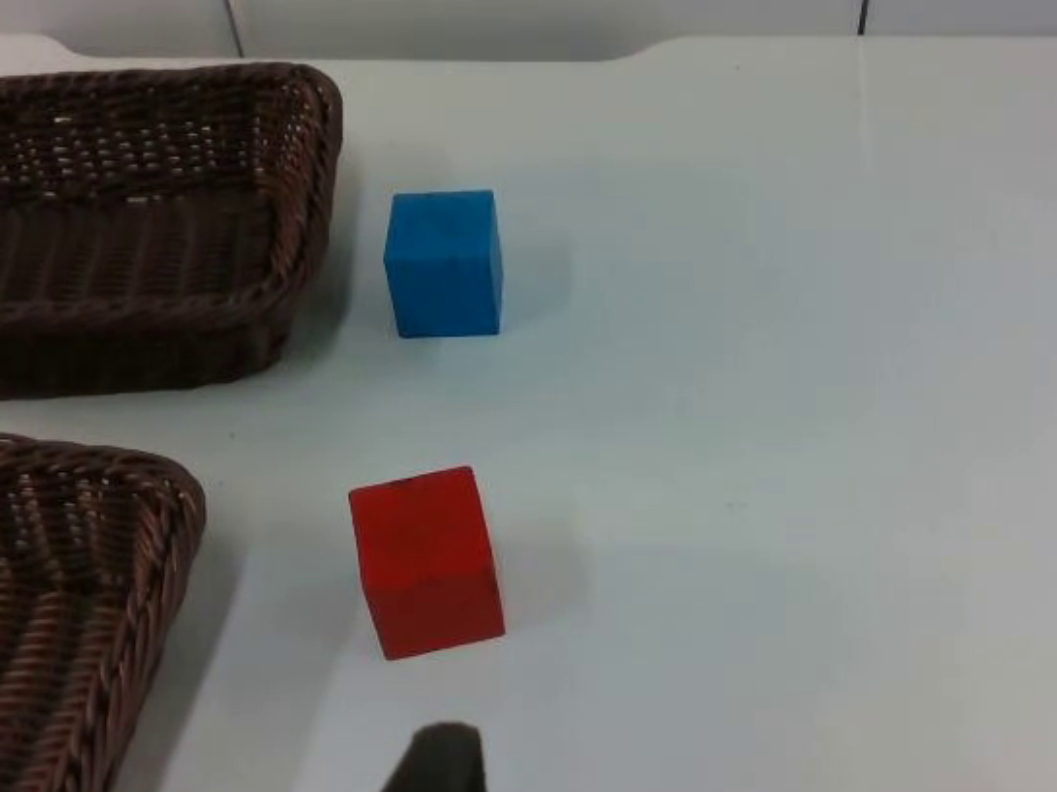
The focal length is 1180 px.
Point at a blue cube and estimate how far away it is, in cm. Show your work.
Pixel: (444, 264)
Edges: (440, 193), (445, 336)
Span in pixels = √((445 - 440)² + (336 - 193)²) = 143 px
Physical span ≈ 6.7 cm
Depth = focal length · physical span / span in pixels = 1180 · 6.7 / 143 = 55.3 cm
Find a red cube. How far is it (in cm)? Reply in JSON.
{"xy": [426, 560], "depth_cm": 42.5}
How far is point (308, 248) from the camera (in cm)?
51.7
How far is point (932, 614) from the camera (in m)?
0.454
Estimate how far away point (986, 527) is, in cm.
47.8
